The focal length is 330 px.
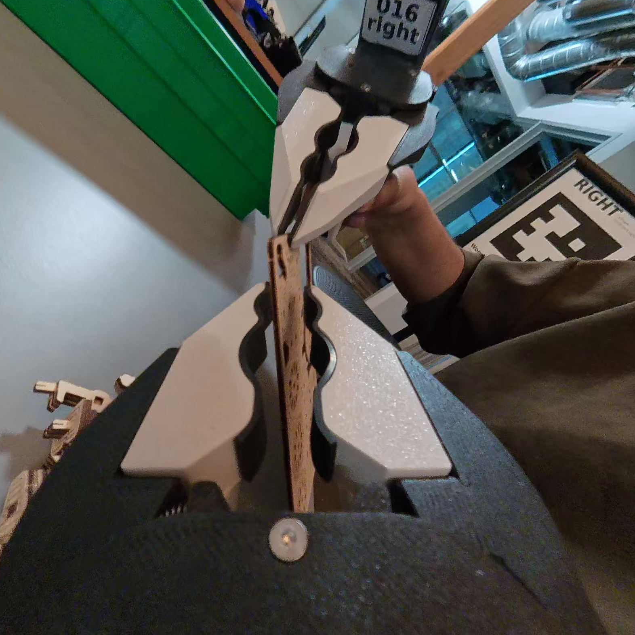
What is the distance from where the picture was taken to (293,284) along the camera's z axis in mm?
146

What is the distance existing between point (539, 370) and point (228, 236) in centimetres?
31.6

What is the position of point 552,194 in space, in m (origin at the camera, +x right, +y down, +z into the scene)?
(0.464, -0.247, 0.689)

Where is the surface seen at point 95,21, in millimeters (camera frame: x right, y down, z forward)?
(-179, -237, 248)

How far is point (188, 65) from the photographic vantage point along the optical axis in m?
0.272

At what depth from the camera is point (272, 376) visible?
0.258 m

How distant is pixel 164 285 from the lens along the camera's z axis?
0.700 feet

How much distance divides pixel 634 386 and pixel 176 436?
319 millimetres

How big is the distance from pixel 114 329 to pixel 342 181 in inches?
5.43

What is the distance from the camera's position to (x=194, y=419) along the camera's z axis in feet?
0.235

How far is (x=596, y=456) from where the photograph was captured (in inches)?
8.81

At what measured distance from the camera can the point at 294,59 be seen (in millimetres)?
1300

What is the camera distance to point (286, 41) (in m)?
1.254

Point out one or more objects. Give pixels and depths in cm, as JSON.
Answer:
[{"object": "framed marker sign", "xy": [565, 232], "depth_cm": 67.7}, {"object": "green crate", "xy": [141, 68], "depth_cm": 27.2}]

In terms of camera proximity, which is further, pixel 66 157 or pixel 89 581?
pixel 66 157

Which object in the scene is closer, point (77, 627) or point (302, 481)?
point (77, 627)

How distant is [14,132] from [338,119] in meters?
0.191

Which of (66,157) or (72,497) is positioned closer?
(72,497)
